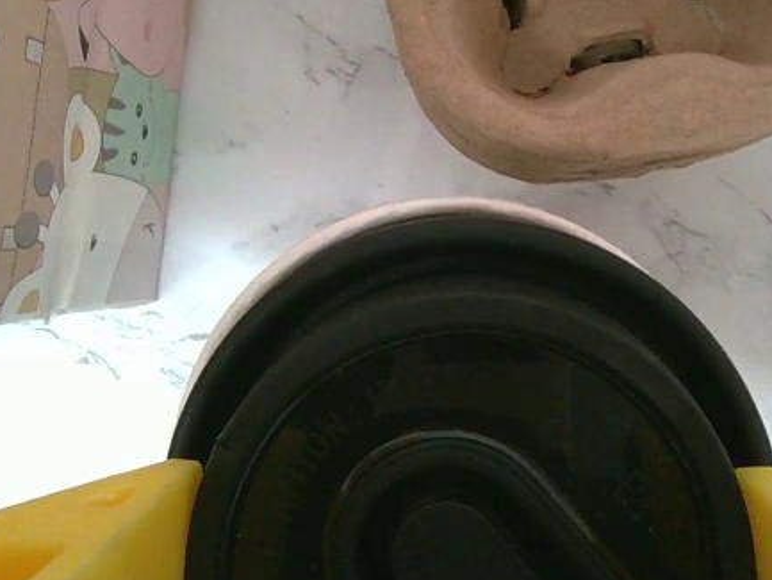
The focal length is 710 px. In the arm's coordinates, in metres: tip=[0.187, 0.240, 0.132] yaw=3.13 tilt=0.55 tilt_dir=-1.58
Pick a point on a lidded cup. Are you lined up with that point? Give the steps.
Lidded cup: pixel (473, 457)
Going straight down, the gripper lands at: (466, 497)
Gap right in the image ~ 0.001 m
Gap up in the image ~ 0.008 m
Image right, in the arm's axes = (cos(yaw), sin(yaw)) = (cos(3.13), sin(3.13)) = (-1.000, 0.012)
Image up, in the arm's axes = (-sin(yaw), cos(yaw)) = (-0.012, -1.000)
Move = gap right * image right + gap up * image up = 0.001 * (-1.000, 0.012) + 0.008 * (-0.012, -1.000) = (-0.001, -0.008) m
Goal = tip + move = (0.187, 0.240) + (-0.001, -0.008) = (0.186, 0.232) m
Length of the move = sqrt((-0.001)**2 + (-0.008)**2) = 0.008 m
Lined up (within 0.02 m)? 0.008 < 0.02, so yes
